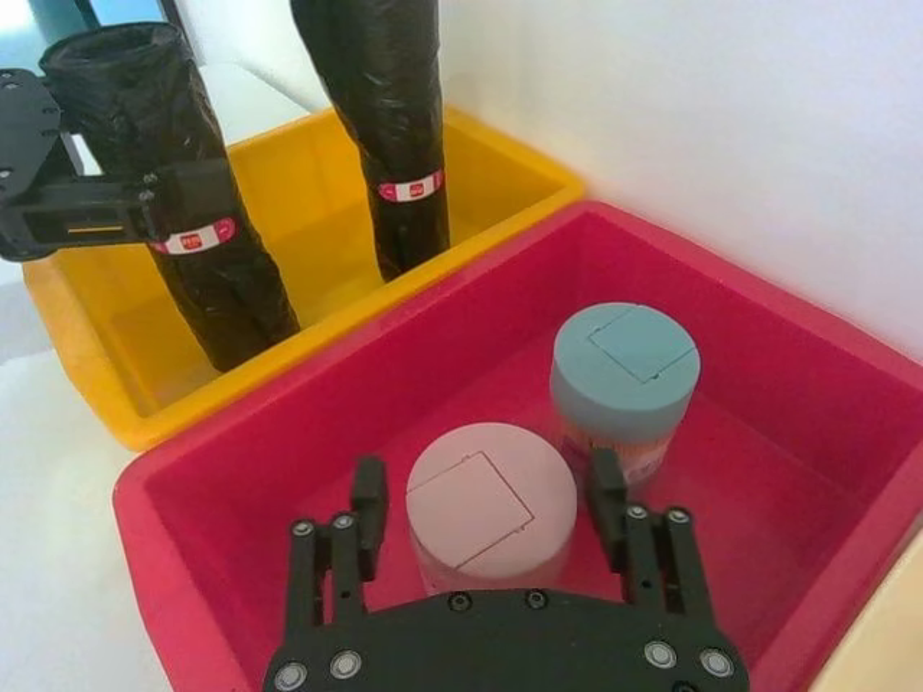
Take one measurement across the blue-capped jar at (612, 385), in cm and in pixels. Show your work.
Physical span ≈ 4.5 cm
Opposite edges: (554, 364), (684, 412)
Span in the image = sqrt((684 - 554)^2 + (412 - 364)^2) = 139 px
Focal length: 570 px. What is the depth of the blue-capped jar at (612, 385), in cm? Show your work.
Distance = focal length * physical span / span in the image = 570 * 4.5 / 139 = 18.5 cm
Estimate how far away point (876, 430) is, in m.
0.22
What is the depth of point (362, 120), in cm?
25.4
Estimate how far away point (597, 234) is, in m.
0.28
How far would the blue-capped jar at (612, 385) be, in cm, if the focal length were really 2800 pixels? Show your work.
Distance = focal length * physical span / span in the image = 2800 * 4.5 / 139 = 90.6 cm
